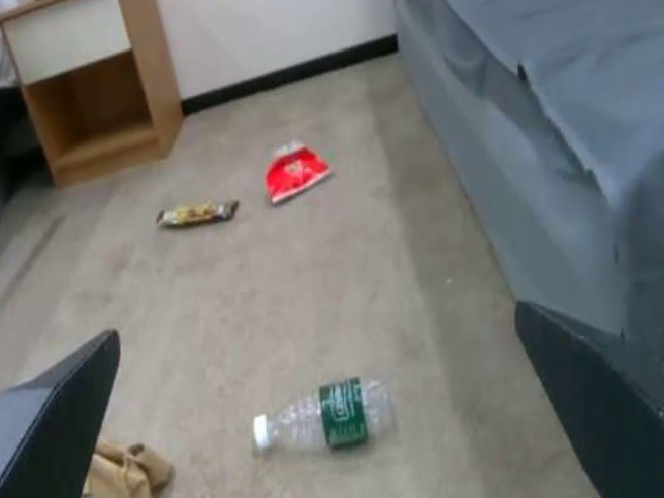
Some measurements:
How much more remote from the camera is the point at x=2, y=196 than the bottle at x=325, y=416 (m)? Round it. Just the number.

1.0

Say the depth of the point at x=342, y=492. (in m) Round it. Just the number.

0.6

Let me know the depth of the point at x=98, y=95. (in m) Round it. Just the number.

1.8

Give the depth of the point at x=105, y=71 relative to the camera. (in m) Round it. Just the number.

1.8

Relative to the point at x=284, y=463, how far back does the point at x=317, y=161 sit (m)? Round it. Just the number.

0.6

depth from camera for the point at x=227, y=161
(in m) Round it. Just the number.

1.4

